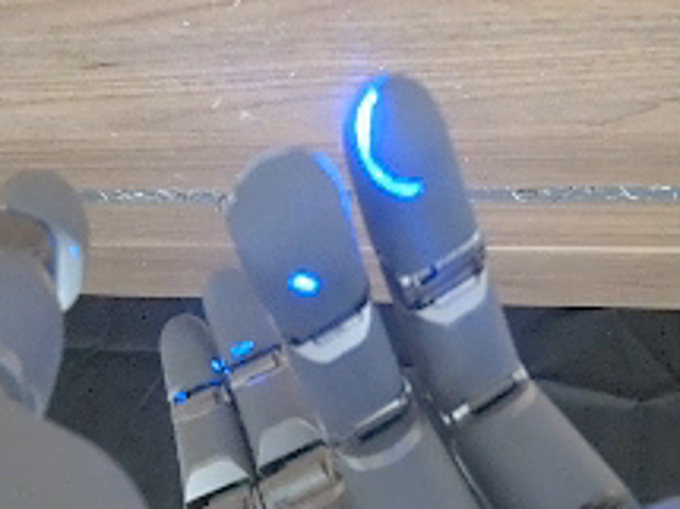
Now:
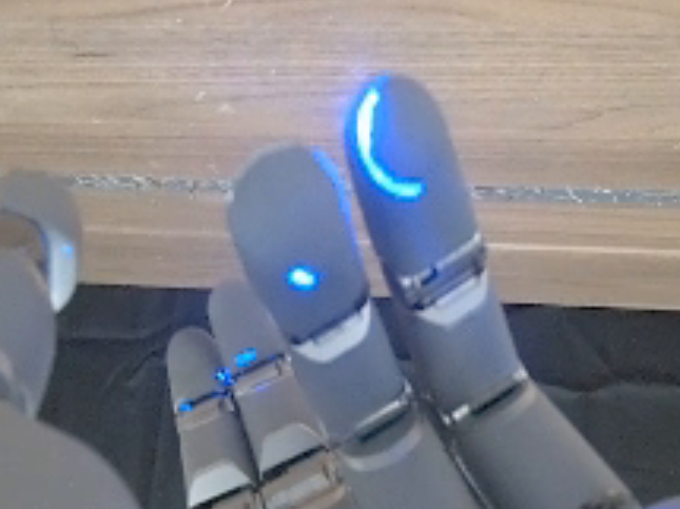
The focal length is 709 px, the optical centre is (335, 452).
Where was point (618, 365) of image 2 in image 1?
[679, 370]
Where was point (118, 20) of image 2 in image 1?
[123, 27]
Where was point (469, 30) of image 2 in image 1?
[505, 18]
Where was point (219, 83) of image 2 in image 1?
[236, 90]
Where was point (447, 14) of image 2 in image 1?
[479, 1]
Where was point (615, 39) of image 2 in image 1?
[673, 20]
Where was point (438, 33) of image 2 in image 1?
[469, 23]
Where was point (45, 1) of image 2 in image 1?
[46, 11]
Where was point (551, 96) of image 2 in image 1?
[601, 87]
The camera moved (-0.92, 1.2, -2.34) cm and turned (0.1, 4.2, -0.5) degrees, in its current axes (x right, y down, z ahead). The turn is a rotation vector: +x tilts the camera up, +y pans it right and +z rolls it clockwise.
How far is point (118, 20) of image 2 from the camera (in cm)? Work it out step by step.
Same point in image 1: (123, 27)
Lens distortion: small, but non-square pixels can throw off triangulation
Estimated depth ≈ 26.0 cm
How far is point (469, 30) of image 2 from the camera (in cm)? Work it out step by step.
Same point in image 1: (505, 18)
Lens distortion: small, but non-square pixels can throw off triangulation
Estimated depth ≈ 25.1 cm
